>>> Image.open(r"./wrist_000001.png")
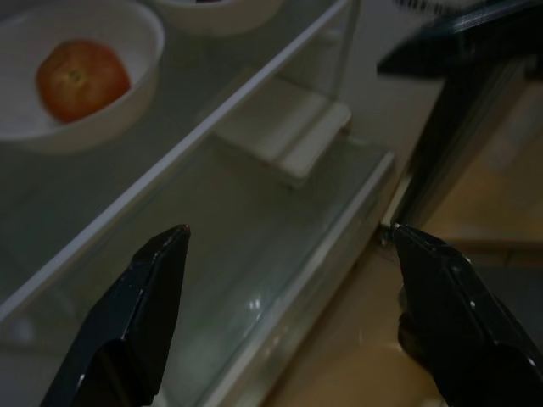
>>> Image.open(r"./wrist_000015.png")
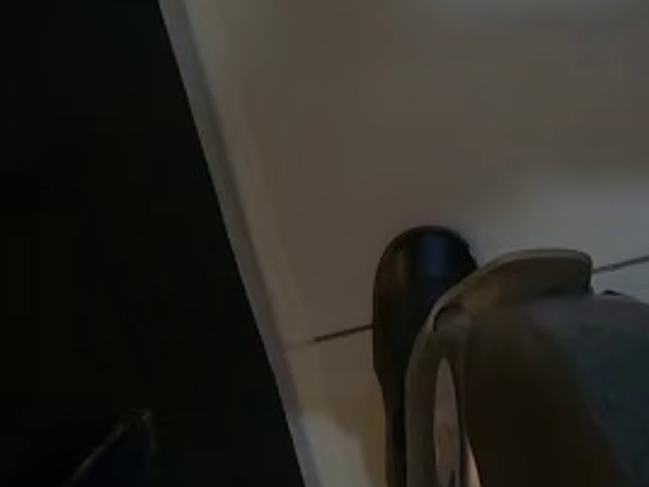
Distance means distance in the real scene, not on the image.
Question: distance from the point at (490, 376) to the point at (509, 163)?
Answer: 37.9 cm

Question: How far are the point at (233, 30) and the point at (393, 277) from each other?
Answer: 17.1 cm

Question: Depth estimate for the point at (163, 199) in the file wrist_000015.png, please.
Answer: 58.6 cm

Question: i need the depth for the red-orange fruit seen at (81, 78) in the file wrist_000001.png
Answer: 23.2 cm

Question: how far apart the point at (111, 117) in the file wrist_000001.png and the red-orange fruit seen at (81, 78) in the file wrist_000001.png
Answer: 3.7 cm

